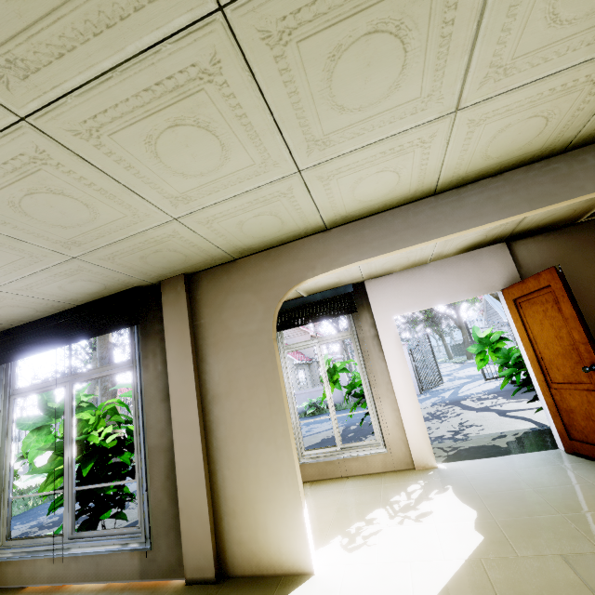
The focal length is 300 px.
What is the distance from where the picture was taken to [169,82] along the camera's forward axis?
4.24ft

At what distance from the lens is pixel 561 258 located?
407 cm

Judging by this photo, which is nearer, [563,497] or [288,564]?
[288,564]

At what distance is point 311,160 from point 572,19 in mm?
1364

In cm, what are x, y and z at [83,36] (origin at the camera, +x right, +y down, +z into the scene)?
(-78, -95, 108)

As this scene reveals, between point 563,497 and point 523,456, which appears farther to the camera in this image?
point 523,456

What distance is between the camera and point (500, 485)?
124 inches

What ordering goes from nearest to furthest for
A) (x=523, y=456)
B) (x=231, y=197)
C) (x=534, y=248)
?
(x=231, y=197)
(x=523, y=456)
(x=534, y=248)

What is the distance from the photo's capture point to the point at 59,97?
1.28m

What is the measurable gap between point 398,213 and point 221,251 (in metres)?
1.70

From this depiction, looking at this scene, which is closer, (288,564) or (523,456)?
(288,564)

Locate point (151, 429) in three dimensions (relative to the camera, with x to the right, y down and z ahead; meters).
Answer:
(-1.49, 1.34, 3.03)

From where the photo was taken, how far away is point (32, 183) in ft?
5.46

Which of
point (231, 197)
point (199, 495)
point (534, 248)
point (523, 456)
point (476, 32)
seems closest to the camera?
point (476, 32)

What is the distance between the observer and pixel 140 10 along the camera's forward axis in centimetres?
104

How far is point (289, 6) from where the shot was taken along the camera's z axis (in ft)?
3.67

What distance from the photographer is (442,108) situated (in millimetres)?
1732

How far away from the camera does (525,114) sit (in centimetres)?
192

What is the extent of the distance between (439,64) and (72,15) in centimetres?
154

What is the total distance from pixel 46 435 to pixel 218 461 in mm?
3714

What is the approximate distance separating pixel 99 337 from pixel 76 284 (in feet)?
34.6

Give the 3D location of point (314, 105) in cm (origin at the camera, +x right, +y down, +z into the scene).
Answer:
(9, -100, 154)

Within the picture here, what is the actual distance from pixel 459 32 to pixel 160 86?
1.35 meters
